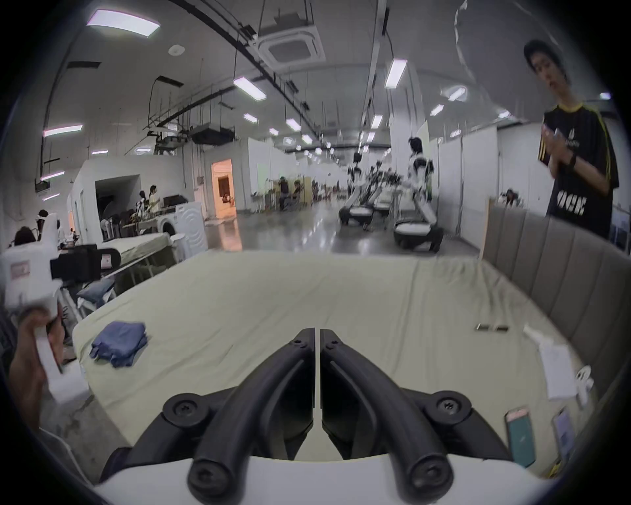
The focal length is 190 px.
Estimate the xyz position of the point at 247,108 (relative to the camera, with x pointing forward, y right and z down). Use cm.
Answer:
(667.1, -316.8, -672.1)

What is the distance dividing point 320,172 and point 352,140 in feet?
7.35

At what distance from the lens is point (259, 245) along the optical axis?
10.312 feet

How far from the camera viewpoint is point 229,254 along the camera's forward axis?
117.1cm

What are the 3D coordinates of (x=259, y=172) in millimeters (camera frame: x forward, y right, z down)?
(7253, -2362, -3401)

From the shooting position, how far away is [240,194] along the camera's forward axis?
22.977 ft

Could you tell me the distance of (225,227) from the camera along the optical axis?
495.7 cm

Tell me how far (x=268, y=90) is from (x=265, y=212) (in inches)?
201.88

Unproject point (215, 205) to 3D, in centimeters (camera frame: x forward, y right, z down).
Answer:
(716.7, -429.5, -205.3)

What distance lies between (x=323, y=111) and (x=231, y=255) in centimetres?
900.1

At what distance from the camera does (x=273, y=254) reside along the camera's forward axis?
112.6 centimetres

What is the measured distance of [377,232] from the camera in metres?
3.43

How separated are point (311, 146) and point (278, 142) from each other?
1.56 metres

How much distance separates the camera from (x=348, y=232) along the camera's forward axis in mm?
3498

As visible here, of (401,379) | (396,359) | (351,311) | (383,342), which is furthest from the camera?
(351,311)

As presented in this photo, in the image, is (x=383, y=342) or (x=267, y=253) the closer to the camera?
(x=383, y=342)

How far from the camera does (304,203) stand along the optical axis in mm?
7562

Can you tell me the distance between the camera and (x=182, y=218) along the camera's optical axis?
224.6 cm

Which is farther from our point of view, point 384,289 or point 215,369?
point 384,289

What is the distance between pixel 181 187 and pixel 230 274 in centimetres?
786.1

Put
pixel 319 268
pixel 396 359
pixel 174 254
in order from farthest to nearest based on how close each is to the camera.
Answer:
pixel 174 254
pixel 319 268
pixel 396 359

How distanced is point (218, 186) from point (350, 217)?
21.176 feet

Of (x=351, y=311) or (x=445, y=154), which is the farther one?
(x=445, y=154)
